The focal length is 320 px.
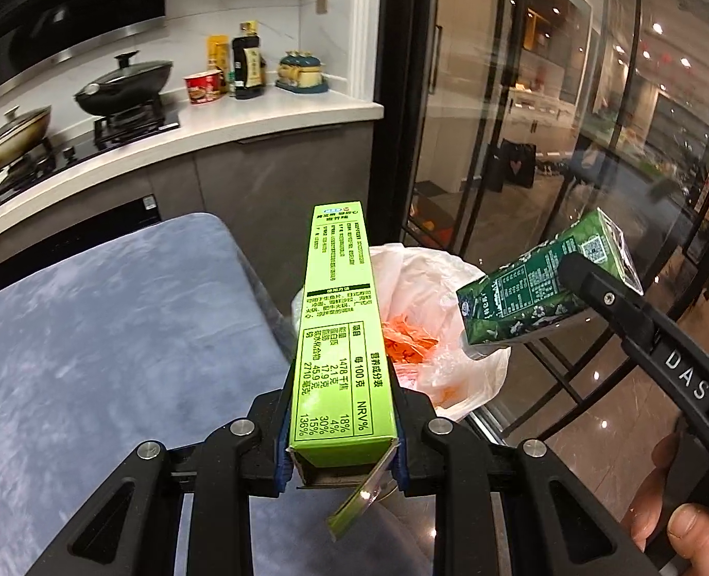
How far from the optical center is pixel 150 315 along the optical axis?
318mm

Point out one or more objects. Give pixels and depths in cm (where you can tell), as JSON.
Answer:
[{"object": "kitchen counter", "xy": [257, 115], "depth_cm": 68.9}, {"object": "long lime-green box", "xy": [342, 342], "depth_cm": 10.0}, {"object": "blue-grey table", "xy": [82, 352], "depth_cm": 26.5}, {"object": "trash bin", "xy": [473, 388]}]

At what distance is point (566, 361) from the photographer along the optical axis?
0.630 m

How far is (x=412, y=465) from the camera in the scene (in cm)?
6.7

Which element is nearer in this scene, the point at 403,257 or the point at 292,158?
the point at 403,257

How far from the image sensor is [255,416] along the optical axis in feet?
0.269

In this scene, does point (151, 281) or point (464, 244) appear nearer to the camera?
point (151, 281)

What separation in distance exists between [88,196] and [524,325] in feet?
2.754

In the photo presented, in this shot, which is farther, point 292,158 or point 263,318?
point 292,158

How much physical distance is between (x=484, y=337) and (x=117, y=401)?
33.3 centimetres

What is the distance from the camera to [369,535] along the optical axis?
192 mm

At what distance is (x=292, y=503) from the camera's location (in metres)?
0.206

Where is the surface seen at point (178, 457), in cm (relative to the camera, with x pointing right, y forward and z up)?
(-4.6, 6.5, -4.5)

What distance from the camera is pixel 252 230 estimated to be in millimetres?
863

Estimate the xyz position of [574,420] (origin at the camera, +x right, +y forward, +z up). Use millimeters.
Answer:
(530, 577, -316)

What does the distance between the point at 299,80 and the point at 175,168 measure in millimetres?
528

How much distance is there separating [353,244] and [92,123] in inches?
50.66

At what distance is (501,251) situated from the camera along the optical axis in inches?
27.47
